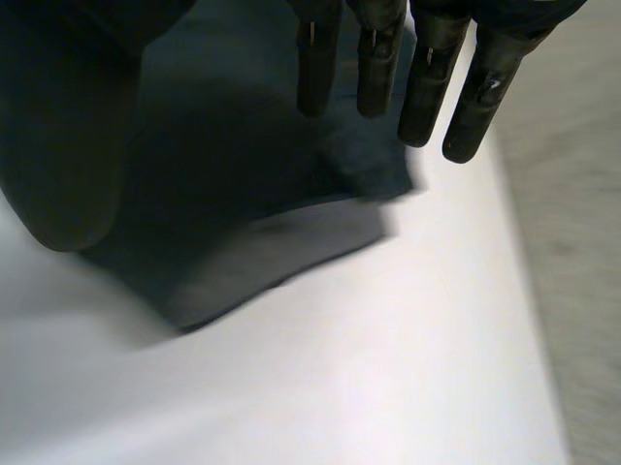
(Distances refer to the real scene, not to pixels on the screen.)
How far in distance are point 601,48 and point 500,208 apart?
305mm

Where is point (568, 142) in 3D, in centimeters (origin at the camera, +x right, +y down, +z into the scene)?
(45.5, -15.1, 66.0)

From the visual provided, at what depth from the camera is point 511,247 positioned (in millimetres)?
681

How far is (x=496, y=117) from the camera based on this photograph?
29.45 inches

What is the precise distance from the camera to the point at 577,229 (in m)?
0.65

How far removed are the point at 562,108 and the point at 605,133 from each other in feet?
0.27

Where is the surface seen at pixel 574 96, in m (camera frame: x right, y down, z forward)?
(0.464, -0.231, 0.656)

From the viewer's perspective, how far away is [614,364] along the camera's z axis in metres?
0.60

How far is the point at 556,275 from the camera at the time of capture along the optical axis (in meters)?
0.67

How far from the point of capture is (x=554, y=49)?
681 mm

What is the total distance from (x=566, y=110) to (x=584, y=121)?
3.6cm

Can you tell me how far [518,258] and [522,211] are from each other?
0.296ft

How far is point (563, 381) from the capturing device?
0.65 metres

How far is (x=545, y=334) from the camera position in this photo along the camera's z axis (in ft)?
2.20
